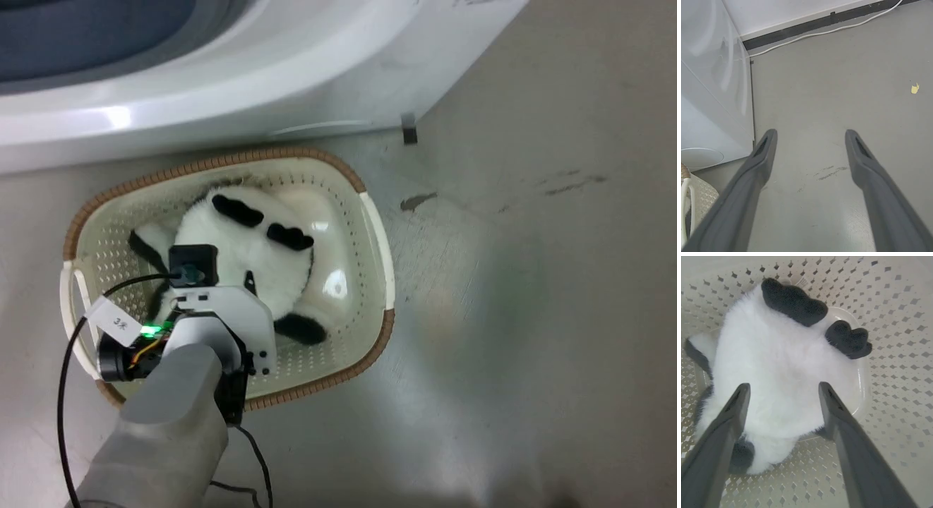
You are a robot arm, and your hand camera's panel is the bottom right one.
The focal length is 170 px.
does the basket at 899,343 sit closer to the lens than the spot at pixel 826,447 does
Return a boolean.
True

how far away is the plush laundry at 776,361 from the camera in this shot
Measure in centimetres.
13.7

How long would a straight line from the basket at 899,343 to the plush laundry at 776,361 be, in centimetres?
15.6

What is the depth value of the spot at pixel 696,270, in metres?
0.119

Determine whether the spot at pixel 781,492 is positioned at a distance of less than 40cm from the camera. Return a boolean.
True

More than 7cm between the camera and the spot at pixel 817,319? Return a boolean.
True

